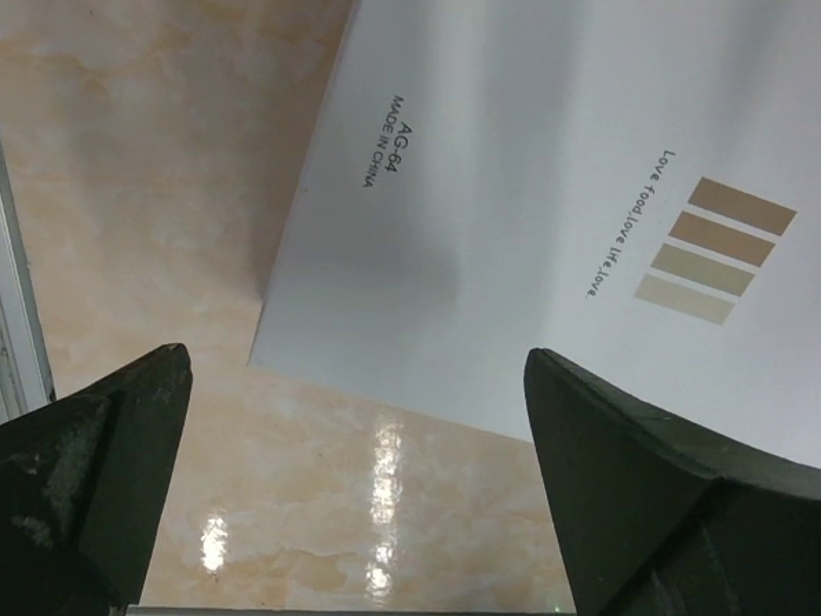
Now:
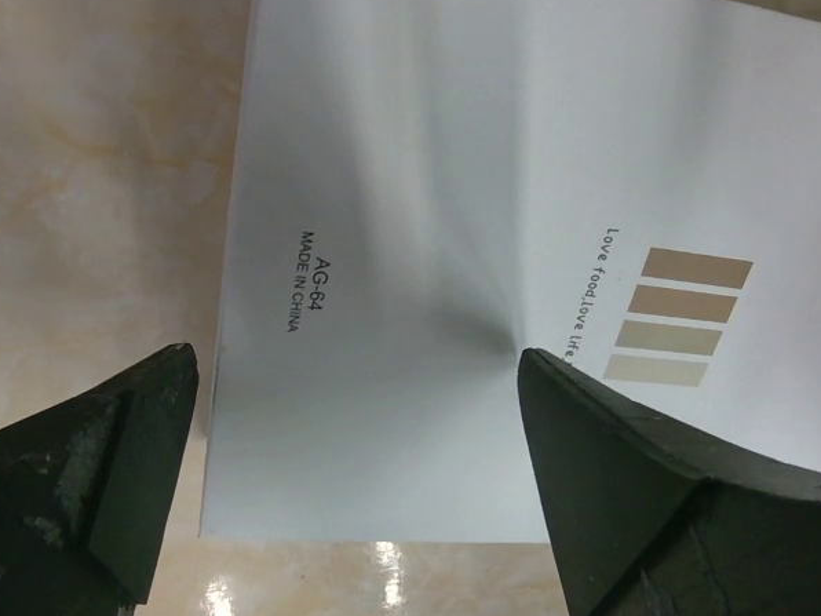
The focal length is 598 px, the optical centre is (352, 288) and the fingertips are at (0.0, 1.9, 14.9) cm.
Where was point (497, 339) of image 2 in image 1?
[542, 232]
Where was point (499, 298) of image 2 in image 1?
[550, 192]
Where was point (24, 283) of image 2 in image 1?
[137, 122]
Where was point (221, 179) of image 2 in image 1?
[324, 59]
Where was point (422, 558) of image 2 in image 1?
[430, 463]
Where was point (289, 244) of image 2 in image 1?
[381, 105]
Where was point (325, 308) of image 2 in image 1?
[399, 171]
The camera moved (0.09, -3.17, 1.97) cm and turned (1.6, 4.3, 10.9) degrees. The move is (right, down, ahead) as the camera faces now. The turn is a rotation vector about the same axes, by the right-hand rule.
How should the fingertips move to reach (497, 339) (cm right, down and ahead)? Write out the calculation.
Match in image 1: (542, 232)
Lens distortion: small
Without the rotation = (542, 232) rotated by (-1.6, -4.3, -10.9) degrees = (481, 220)
Shift in y = 220 - 339 = -119 px
Pixels from centre = 220 - 288 = -68 px
Depth = (focal length * move down - pixels from centre * move ahead) / shift = (598 * (-3.17) - (-68) * 1.97) / (-119) = (-1895.66 - (-133.96)) / (-119) = -1761.7 / (-119) = 14.8 cm
Right of the camera = (x - centre x) * depth / focal length = (497 - 352) * 14.8 / 598 = 3.6 cm
Down from the camera = (y - centre y) * depth / focal length = (339 - 288) * 14.8 / 598 = 1.3 cm
Offset = (right, down, depth) - fingertips = (3.6, 1.3, 14.8) - (0.0, 1.9, 14.9) = (3.6, -0.6, -0.1) cm
Would closing now pinch that exact spot? maybe
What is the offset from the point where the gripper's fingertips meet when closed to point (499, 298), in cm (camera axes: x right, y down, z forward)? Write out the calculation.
Match in image 1: (550, 192)
Lens distortion: small
Without the rotation = (550, 192) rotated by (-1.6, -4.3, -10.9) degrees = (481, 180)
Shift in y = 180 - 298 = -118 px
Pixels from centre = 180 - 288 = -108 px
Depth = (focal length * move down - pixels from centre * move ahead) / shift = (598 * (-3.17) - (-108) * 1.97) / (-118) = (-1895.66 - (-212.76)) / (-118) = -1682.9 / (-118) = 14.3 cm
Right of the camera = (x - centre x) * depth / focal length = (499 - 352) * 14.3 / 598 = 3.5 cm
Down from the camera = (y - centre y) * depth / focal length = (298 - 288) * 14.3 / 598 = 0.2 cm
Offset = (right, down, depth) - fingertips = (3.5, 0.2, 14.3) - (0.0, 1.9, 14.9) = (3.5, -1.7, -0.6) cm
Would closing now pinch that exact spot? maybe
